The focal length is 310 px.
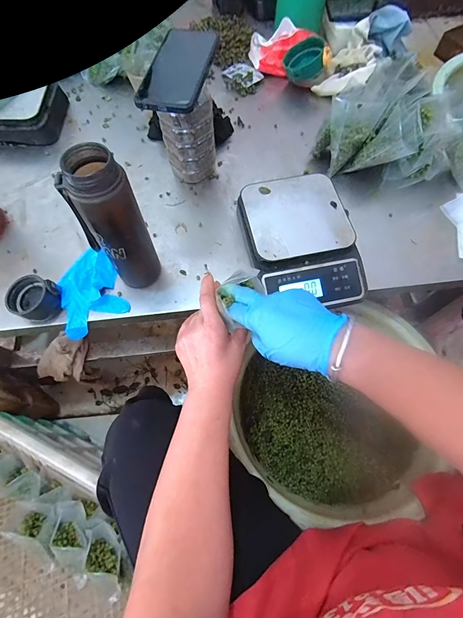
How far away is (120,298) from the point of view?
46.4 centimetres

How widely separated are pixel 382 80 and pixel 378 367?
47.4 centimetres

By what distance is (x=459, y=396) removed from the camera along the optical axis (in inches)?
10.16

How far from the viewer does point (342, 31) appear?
66.3 cm

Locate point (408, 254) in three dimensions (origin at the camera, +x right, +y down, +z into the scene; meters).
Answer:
(0.279, -0.086, 0.491)

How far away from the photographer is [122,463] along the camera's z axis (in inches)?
13.95

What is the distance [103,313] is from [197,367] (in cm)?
18.4

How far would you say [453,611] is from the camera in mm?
208

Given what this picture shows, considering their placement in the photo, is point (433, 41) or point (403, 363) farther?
point (433, 41)

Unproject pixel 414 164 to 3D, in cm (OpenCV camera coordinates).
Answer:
(30.3, -23.9, 51.6)

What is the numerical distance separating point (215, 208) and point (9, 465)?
0.571m

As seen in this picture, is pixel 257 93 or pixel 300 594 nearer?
pixel 300 594

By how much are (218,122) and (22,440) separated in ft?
2.121

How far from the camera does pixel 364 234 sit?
507 mm

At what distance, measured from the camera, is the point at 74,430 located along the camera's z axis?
0.793 m

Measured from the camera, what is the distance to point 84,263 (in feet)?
1.580

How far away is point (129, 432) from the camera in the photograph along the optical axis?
1.184 ft

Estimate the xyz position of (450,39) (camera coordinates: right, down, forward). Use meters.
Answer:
(0.949, -1.164, 1.347)

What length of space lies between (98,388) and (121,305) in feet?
1.562

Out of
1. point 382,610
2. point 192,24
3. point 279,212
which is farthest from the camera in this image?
point 192,24

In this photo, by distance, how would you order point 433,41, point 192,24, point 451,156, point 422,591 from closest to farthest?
point 422,591, point 451,156, point 192,24, point 433,41

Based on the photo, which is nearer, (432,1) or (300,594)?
(300,594)

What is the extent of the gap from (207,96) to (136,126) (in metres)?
0.233
